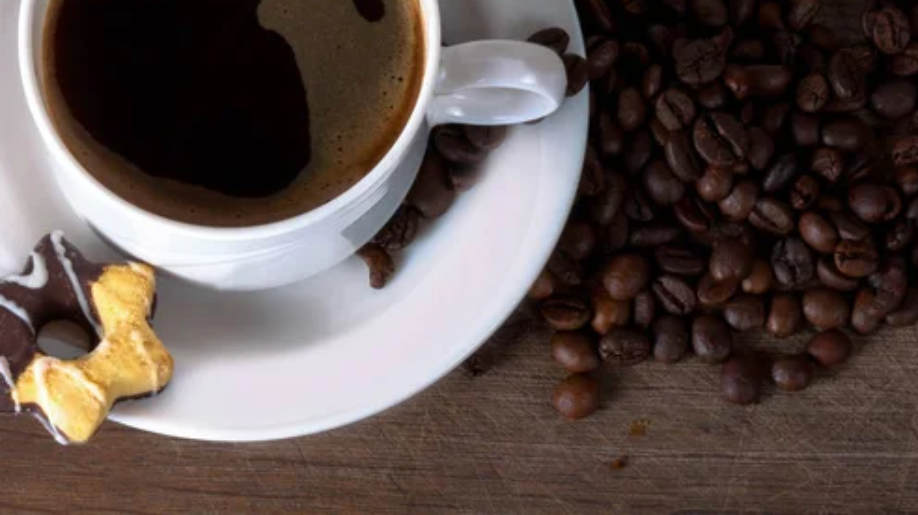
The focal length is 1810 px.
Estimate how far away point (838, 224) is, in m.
0.46
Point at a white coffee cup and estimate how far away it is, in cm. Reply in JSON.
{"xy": [366, 202], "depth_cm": 37.2}
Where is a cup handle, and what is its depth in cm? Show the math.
Pixel: (497, 84)
Edges: (433, 94), (566, 77)
Size in the image = sqrt((566 - 433)**2 + (94 - 77)**2) = 134 px
Real size ~ 2.7 cm
Depth = focal length * real size / size in the image = 1810 * 2.7 / 134 = 36.5 cm
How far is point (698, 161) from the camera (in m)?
0.46
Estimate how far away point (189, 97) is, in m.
0.37
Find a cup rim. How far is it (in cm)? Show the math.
Pixel: (40, 17)
Edges: (21, 21), (439, 55)
Size in the image = sqrt((439 - 21)**2 + (55 - 21)**2) = 419 px
Real size ~ 8.3 cm
Depth = focal length * real size / size in the image = 1810 * 8.3 / 419 = 35.9 cm
